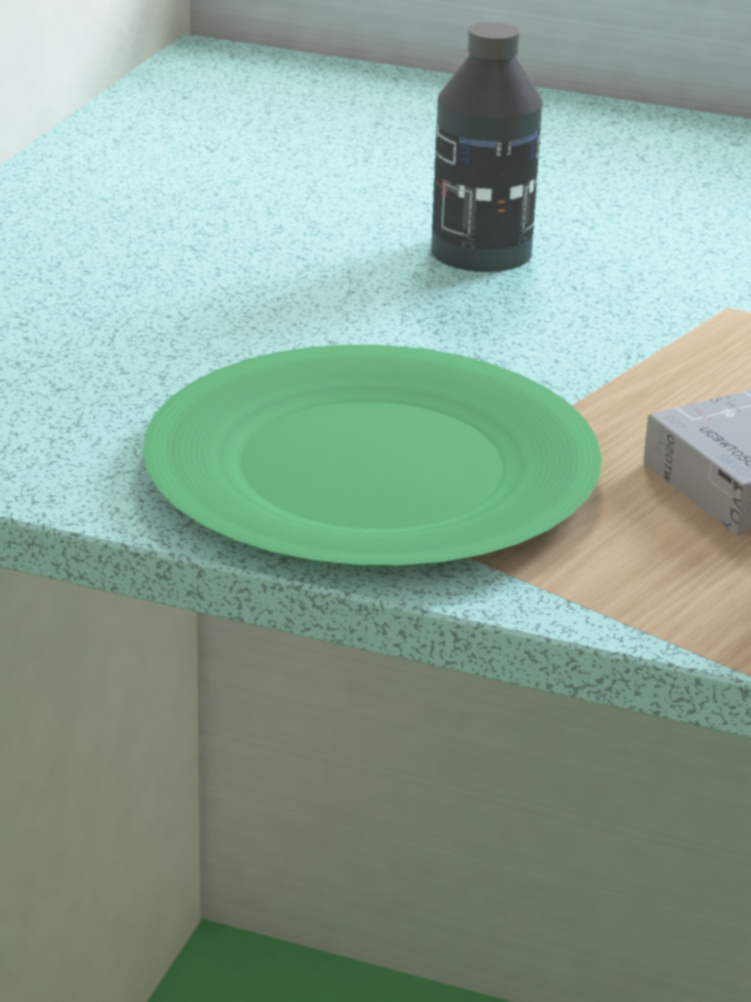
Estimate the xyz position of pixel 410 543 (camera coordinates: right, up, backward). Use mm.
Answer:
(16, -20, -1091)

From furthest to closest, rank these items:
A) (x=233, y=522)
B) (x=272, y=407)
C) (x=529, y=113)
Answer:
1. (x=529, y=113)
2. (x=272, y=407)
3. (x=233, y=522)

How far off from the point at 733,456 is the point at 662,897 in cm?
94.8

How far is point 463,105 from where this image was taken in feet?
4.423

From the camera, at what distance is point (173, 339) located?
130.1 cm

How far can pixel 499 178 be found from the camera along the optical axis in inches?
53.64

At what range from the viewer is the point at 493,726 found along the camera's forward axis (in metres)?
1.985

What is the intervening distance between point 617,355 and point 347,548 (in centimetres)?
28.2

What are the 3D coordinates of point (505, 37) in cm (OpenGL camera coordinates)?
(7.5, 26.9, -133.8)

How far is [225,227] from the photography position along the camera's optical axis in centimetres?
144.0

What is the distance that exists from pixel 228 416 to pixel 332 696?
2.818 ft

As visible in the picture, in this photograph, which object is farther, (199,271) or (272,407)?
(199,271)

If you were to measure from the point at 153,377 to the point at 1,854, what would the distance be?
60.6cm

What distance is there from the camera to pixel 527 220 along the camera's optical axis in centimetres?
139.0

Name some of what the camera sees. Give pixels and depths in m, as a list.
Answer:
- bottle [486, 157]: 1.355 m

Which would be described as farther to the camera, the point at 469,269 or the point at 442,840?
the point at 442,840

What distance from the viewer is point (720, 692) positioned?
3.363 ft

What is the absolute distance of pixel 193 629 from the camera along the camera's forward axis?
203.4 cm
